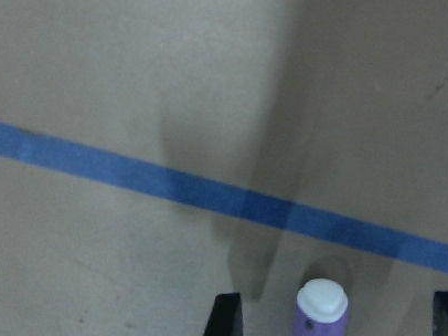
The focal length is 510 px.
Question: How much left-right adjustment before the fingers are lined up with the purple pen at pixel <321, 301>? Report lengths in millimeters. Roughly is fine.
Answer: 5 mm left.

